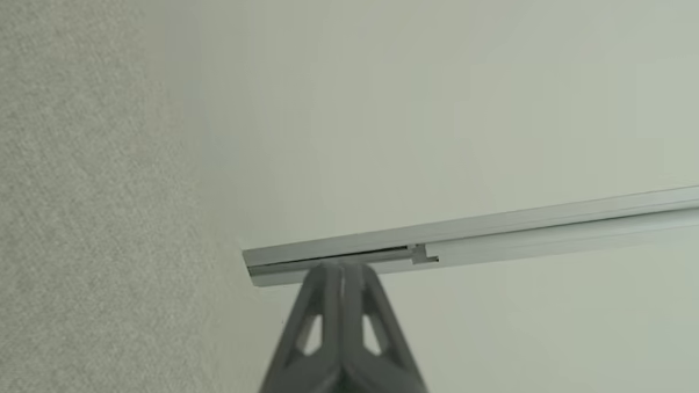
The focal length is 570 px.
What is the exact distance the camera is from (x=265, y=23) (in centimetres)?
66.4

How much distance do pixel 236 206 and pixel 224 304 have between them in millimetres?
400

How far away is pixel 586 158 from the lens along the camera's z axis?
682 millimetres

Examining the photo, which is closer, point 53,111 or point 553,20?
point 53,111

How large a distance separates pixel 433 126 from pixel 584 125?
0.574ft

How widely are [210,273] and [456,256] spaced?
0.463m

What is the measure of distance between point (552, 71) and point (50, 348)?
23.30 inches

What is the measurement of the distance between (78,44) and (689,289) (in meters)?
0.754

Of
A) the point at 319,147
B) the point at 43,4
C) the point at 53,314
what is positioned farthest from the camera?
the point at 319,147

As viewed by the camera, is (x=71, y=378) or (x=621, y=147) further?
(x=621, y=147)

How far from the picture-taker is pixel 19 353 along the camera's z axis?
0.193 meters

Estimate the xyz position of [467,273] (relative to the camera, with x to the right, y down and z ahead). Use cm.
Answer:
(15.9, 10.3, 75.7)

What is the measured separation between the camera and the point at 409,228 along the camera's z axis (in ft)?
2.434

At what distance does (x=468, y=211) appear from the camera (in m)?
0.725

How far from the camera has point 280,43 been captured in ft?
2.197

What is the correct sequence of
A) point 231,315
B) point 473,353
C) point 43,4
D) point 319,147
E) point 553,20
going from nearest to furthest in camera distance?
point 43,4 < point 231,315 < point 553,20 < point 319,147 < point 473,353

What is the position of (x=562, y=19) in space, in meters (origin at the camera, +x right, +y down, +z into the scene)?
(0.232, -0.193, 0.629)

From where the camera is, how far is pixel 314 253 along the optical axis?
2.520 ft

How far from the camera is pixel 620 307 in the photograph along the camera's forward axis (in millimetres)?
747

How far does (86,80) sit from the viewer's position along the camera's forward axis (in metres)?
0.265

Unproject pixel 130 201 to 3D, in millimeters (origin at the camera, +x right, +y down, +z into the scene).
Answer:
(-106, 2, 280)

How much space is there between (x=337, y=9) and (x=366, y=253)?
306 millimetres
